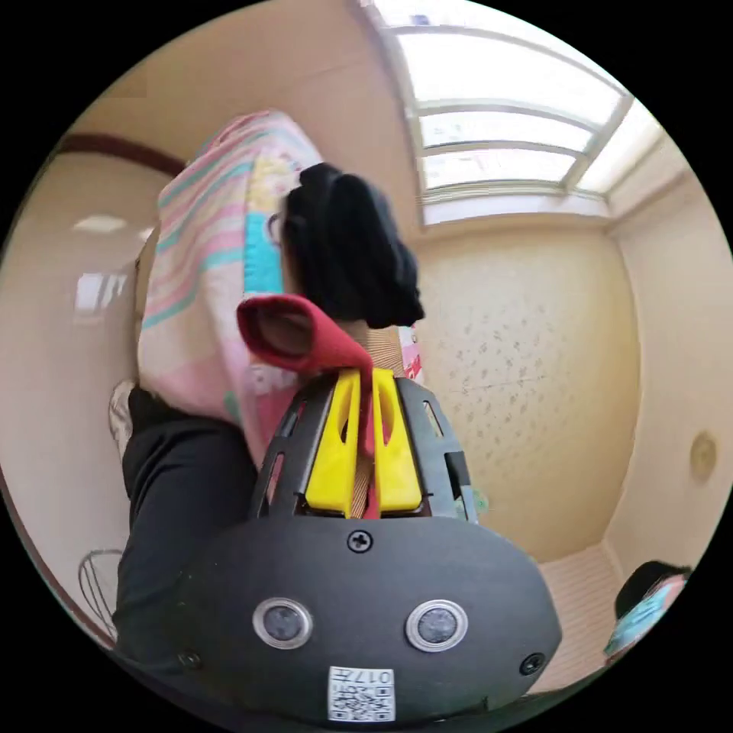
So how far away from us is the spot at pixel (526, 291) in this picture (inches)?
~59.9in

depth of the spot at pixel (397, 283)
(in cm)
~28.1cm

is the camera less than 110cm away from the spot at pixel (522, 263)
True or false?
false

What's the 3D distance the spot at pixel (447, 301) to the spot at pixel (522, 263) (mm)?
~824mm

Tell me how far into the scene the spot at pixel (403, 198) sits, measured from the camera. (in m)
~1.099m

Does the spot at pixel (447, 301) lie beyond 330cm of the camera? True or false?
false

